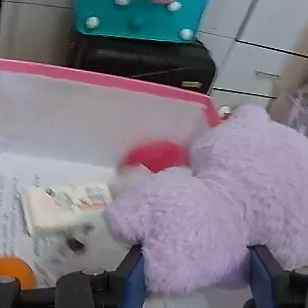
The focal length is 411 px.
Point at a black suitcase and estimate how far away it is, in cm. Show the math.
Pixel: (143, 64)
Endpoints: (71, 41), (216, 69)
Apparent span = √((216 - 71)² + (69 - 41)²) = 148 px
Real span ≈ 35.8 cm
Distance = focal length · real span / apparent span = 411 · 35.8 / 148 = 99.4 cm
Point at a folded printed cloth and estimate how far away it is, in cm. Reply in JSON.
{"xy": [64, 204], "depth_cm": 33.2}
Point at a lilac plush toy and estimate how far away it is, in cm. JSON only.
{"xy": [239, 198], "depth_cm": 15.7}
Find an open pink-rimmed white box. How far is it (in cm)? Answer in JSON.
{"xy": [97, 77], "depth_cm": 34.0}
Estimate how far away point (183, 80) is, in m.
0.978
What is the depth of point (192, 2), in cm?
88.4
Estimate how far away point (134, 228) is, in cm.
15.0
